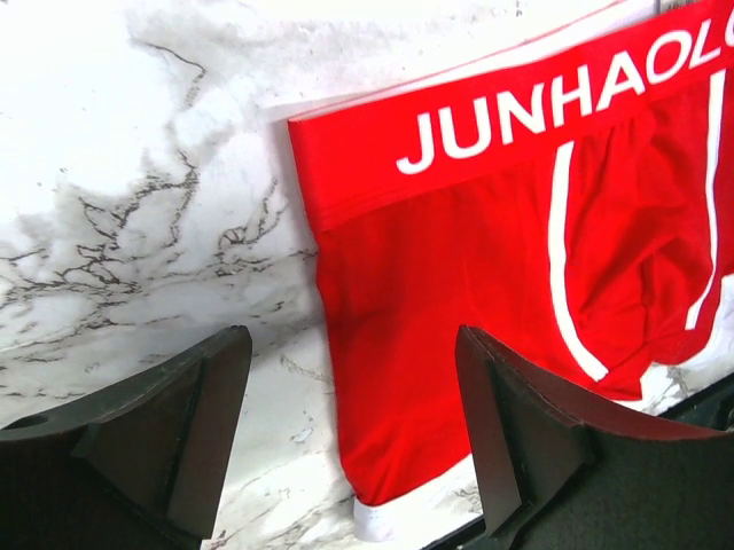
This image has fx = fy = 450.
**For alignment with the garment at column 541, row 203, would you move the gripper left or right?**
right

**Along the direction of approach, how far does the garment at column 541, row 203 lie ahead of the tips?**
approx. 6.4cm

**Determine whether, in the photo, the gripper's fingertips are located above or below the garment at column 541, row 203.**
below

